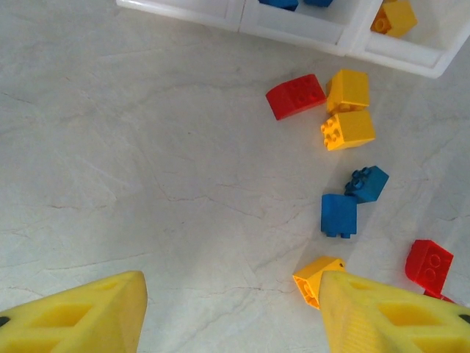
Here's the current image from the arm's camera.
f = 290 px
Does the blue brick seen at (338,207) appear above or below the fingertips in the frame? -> Above
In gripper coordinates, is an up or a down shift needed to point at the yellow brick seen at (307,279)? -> down
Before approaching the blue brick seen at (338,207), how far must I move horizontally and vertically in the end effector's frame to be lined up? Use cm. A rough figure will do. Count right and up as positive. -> [11, -8]
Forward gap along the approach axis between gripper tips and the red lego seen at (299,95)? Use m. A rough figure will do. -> 0.24
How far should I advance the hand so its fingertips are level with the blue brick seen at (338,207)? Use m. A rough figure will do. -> 0.18
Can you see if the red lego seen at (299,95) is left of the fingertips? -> No
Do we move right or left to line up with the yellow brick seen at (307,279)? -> right
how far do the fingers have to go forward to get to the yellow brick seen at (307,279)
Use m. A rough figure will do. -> 0.12
